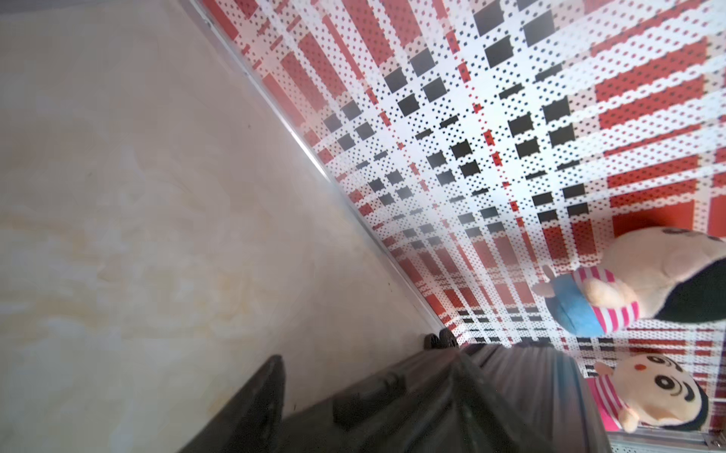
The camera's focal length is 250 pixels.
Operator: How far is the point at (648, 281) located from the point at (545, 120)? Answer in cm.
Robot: 19.5 centimetres
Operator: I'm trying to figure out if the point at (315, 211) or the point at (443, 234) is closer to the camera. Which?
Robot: The point at (315, 211)
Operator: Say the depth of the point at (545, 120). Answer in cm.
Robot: 28.7 centimetres
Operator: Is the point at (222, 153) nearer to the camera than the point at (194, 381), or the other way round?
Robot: The point at (194, 381)
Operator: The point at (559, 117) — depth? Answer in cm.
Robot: 28.1 centimetres
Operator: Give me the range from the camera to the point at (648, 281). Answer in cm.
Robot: 27.2 centimetres
